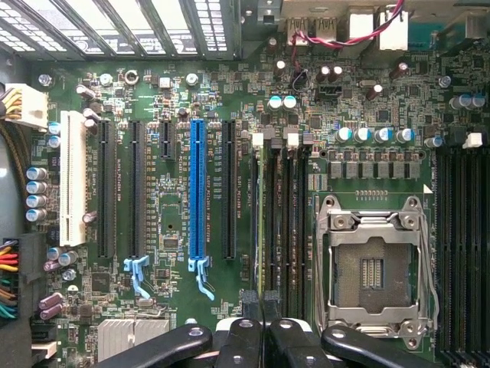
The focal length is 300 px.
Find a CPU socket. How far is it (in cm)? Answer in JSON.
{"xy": [371, 275], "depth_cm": 20.3}
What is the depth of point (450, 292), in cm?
20.3
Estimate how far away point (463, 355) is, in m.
0.199
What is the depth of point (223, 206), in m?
0.202
